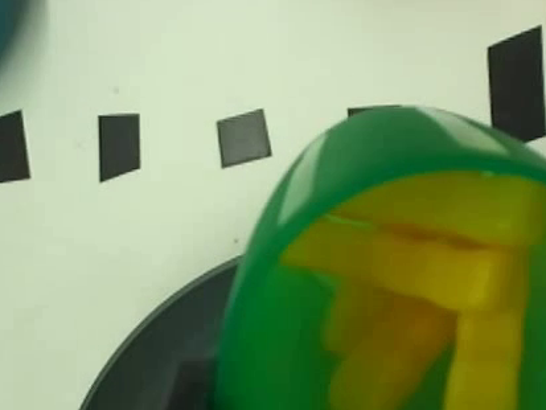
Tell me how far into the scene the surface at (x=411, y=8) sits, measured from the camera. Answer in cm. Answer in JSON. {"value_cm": 34.3}
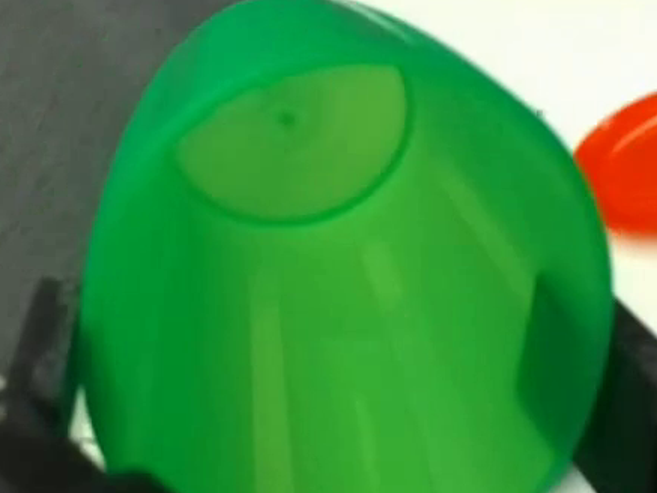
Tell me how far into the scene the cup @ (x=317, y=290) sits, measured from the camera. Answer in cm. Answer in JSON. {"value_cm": 19.4}
